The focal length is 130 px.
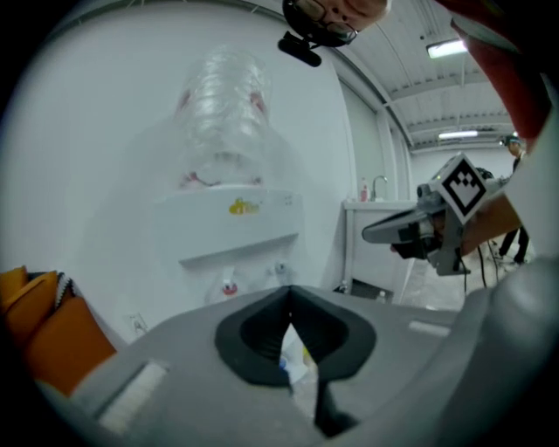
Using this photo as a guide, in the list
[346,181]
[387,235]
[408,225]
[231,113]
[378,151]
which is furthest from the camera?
[378,151]

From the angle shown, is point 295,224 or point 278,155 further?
point 278,155

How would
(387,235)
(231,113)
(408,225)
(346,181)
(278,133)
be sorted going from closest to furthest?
(408,225), (387,235), (231,113), (278,133), (346,181)

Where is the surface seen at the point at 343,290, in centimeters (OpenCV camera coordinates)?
(47.4, 54.8, 94.3)

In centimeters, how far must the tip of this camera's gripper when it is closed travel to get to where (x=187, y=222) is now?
18.2

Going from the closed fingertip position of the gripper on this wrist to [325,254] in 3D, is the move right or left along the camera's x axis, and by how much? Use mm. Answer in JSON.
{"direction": "right", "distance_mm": 272}

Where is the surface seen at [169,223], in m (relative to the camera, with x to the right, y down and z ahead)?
(-0.175, 0.001, 0.164)

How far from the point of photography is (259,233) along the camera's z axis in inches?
9.90

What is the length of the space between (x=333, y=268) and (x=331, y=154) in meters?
0.854

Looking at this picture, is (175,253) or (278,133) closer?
(175,253)

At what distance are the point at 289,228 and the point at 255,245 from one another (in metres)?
0.084

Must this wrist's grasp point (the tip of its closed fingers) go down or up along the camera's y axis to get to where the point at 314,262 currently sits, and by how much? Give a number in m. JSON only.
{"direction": "down", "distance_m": 0.203}

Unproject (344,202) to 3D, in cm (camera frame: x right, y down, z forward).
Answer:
(46.8, -15.0, 97.6)

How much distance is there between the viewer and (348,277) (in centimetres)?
100.1

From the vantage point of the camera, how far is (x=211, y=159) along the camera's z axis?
257 millimetres

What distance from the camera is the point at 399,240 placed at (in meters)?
0.143

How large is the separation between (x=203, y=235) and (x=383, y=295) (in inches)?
46.47

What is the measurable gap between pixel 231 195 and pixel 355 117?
207.4 centimetres

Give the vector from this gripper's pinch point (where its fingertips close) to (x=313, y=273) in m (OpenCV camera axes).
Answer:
(0.177, 0.282, 0.705)

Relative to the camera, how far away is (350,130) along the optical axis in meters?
1.066

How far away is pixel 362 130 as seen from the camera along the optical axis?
1502mm

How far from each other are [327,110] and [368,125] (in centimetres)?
145.4

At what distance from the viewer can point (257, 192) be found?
9.58 inches

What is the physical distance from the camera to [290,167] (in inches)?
26.70

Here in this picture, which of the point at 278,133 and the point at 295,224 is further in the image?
the point at 278,133

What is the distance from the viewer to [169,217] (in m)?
0.163

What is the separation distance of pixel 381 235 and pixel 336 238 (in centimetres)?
81.3
